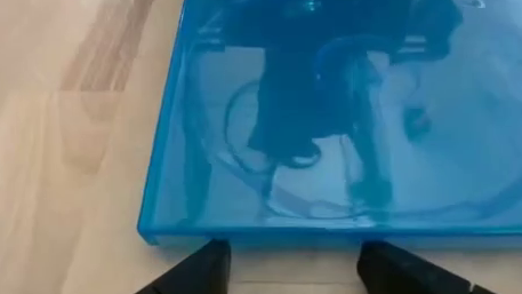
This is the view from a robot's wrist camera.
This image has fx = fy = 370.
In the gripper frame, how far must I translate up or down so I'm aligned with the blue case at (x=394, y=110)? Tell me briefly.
About 1.3 inches up.
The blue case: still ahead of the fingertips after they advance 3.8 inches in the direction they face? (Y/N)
N
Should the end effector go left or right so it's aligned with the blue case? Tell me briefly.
Right, as far as I can tell.
